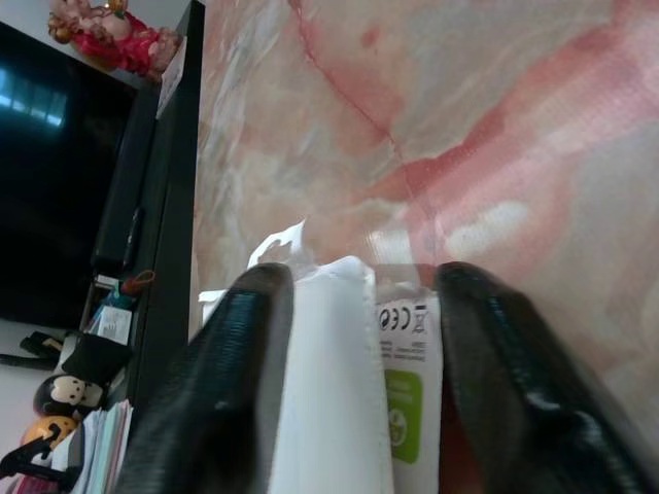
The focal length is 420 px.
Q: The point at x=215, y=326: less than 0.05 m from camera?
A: no
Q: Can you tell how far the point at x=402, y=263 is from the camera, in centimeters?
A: It's roughly 12.7 cm from the lens.
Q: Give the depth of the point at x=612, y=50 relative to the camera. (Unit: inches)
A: I'd estimate 3.8 in.
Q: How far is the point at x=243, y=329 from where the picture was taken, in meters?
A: 0.066 m, roughly.
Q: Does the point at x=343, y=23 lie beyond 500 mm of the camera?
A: no
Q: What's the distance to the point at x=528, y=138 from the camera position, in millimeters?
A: That's 106 mm.
